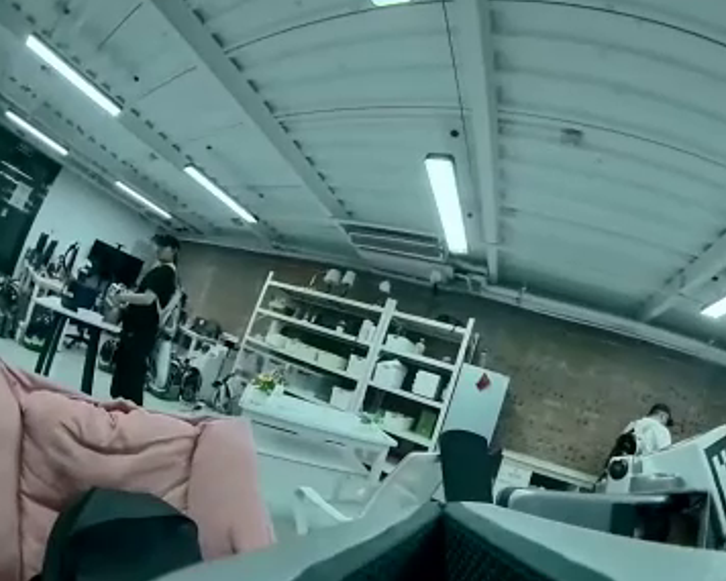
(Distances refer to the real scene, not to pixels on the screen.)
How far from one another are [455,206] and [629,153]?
1.332m

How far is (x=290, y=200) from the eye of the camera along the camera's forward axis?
4.318 m

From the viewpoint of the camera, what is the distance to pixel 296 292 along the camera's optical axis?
169.62 inches

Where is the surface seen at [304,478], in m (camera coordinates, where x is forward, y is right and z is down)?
(1.393, -0.332, 0.925)

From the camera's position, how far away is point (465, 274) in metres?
3.716

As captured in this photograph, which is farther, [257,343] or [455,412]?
[257,343]

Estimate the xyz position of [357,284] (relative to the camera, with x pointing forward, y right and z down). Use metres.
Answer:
(4.213, -0.071, -0.085)

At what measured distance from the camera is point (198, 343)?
465.3 cm

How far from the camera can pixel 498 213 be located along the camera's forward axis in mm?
2767

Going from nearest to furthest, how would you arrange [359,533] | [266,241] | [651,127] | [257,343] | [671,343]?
[359,533]
[651,127]
[671,343]
[257,343]
[266,241]

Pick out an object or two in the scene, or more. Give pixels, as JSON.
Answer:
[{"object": "backpack", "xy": [109, 559]}]

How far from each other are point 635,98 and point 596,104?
23.4 cm

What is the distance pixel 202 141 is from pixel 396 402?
153.11 inches

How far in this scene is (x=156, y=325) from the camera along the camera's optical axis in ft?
8.255

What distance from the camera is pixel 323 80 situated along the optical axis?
2.284 m

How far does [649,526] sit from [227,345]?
5.006 m

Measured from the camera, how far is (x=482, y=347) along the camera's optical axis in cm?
347.5

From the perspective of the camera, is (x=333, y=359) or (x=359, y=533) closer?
(x=359, y=533)
